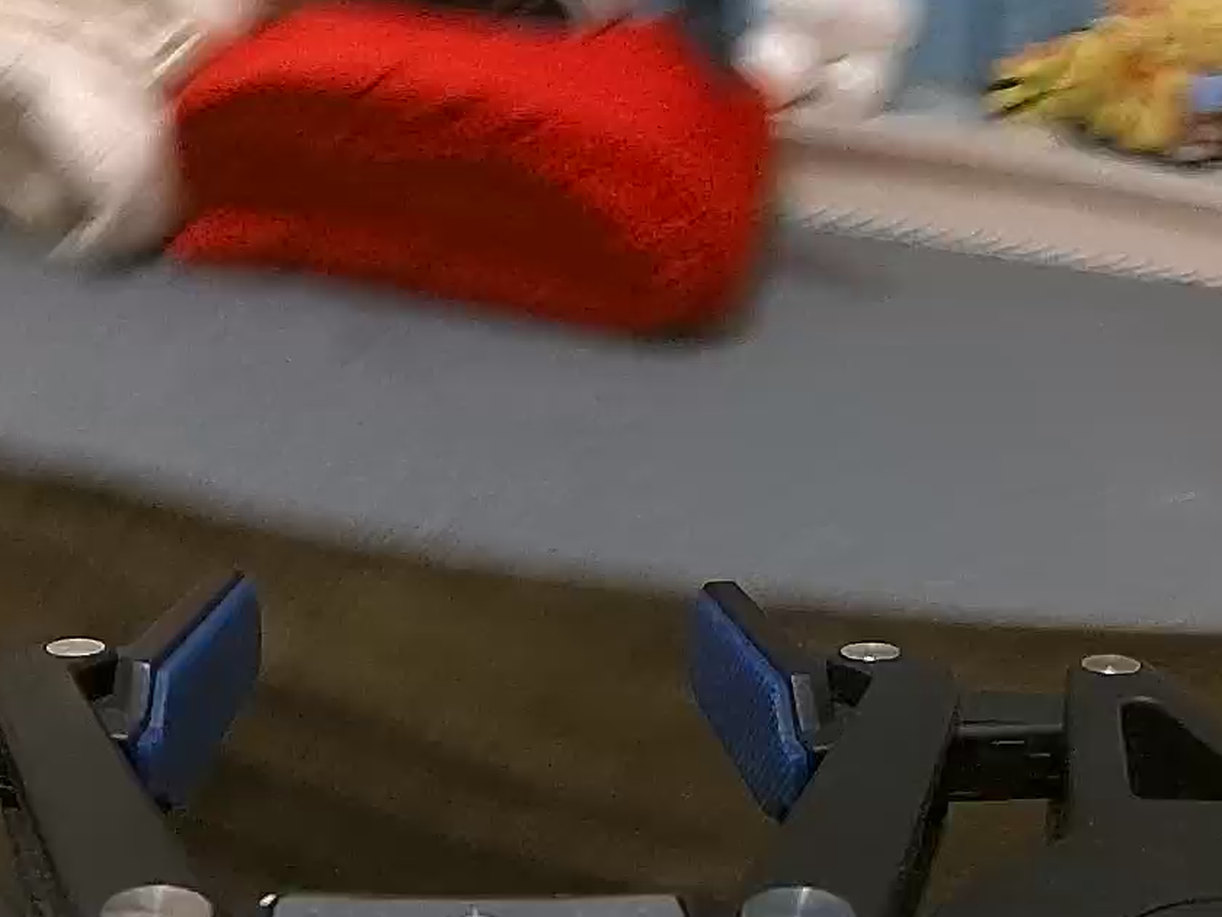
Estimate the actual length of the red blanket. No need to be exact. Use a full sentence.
End to end, the red blanket spans about 592 millimetres.
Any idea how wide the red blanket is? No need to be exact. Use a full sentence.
The red blanket is roughly 271 millimetres across.
